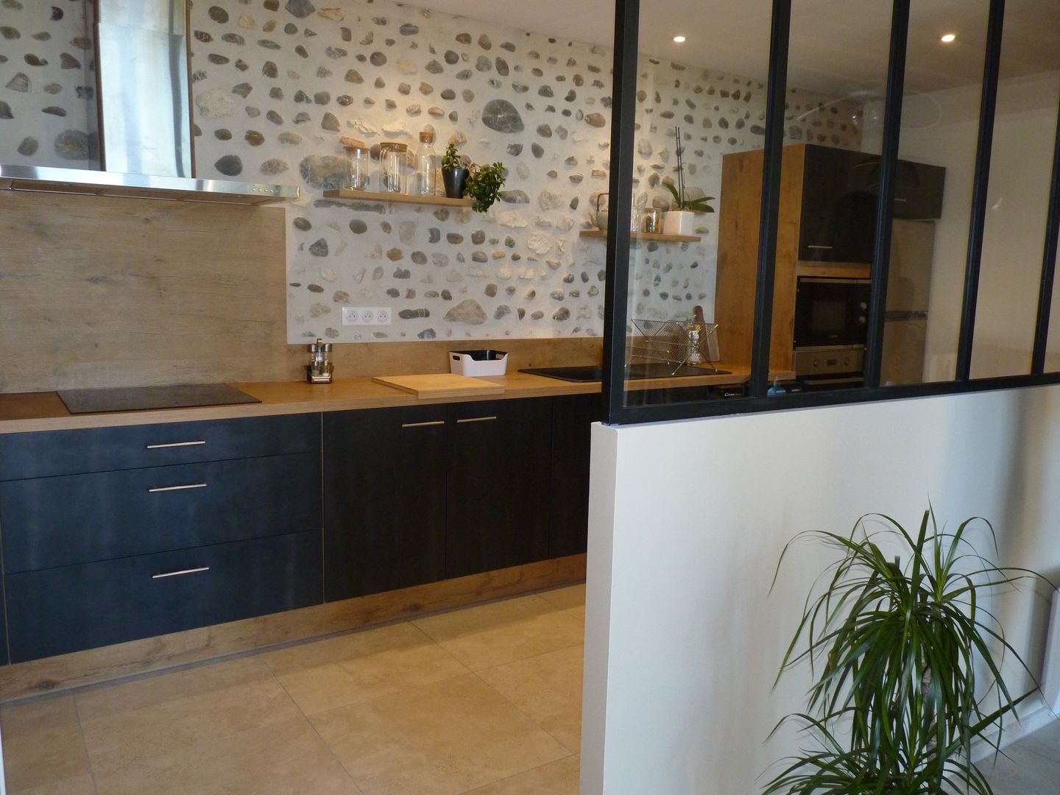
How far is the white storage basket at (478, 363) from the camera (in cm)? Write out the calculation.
Opposite edges: (449, 363), (507, 362)
True span: about 27.5 cm
Apparent span = sqrt((507 - 449)^2 + (363 - 362)^2) = 58 px
Focal length: about 830 px
Distance from the camera = focal length * true span / apparent span = 830 * 27.5 / 58 = 393.5 cm
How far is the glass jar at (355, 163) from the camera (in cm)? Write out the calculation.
Opposite edges: (353, 138), (360, 190)
True span: about 21.6 cm
Apparent span = sqrt((360 - 353)^2 + (190 - 138)^2) = 52 px
Distance from the camera = focal length * true span / apparent span = 830 * 21.6 / 52 = 344.8 cm
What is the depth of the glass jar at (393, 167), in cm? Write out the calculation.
Opposite edges: (393, 141), (392, 193)
True span: about 21.9 cm
Apparent span = sqrt((393 - 392)^2 + (193 - 141)^2) = 52 px
Distance from the camera = focal length * true span / apparent span = 830 * 21.9 / 52 = 349.6 cm
